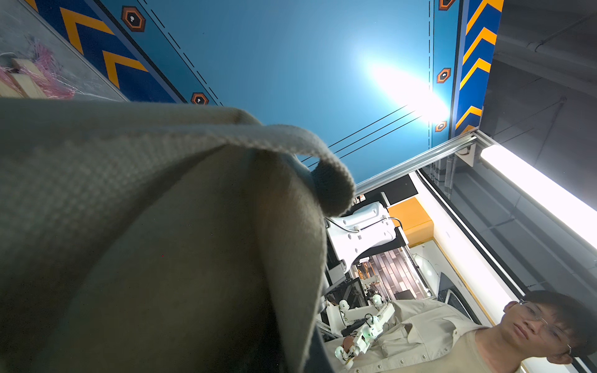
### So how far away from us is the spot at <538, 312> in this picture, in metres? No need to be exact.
0.68

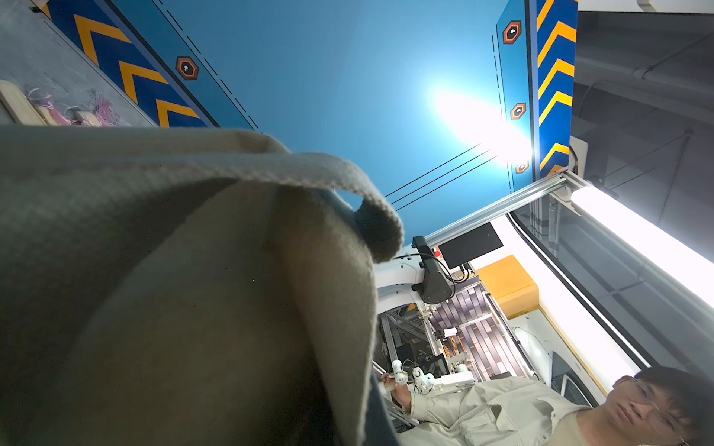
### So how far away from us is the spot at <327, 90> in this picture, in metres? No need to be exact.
0.61

